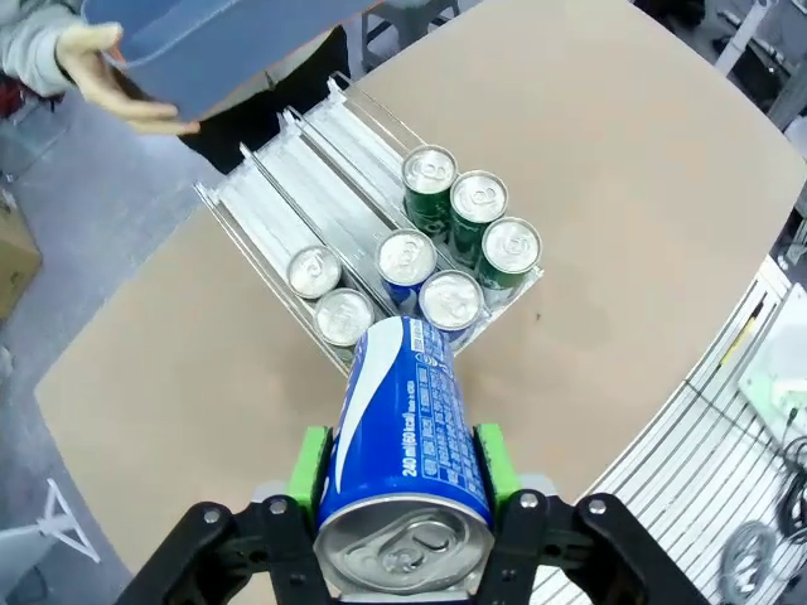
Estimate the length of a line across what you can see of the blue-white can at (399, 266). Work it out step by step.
Physical size ≈ 4.7 cm
Opposite edges: (376, 256), (425, 279)
Apparent size = √((425 - 376)² + (279 - 256)²) = 54 px
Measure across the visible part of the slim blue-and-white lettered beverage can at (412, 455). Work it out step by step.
Physical size ≈ 4.0 cm
Opposite edges: (331, 453), (474, 457)
Apparent size = √((474 - 331)² + (457 - 453)²) = 143 px
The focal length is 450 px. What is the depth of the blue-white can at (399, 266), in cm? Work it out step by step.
Depth = focal length · physical size / apparent size = 450 · 4.7 / 54 = 39.2 cm
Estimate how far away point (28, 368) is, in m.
1.458
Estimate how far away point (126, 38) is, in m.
0.365
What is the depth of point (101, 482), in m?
0.493
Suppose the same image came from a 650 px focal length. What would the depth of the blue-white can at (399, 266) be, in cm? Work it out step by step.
Depth = focal length · physical size / apparent size = 650 · 4.7 / 54 = 56.6 cm
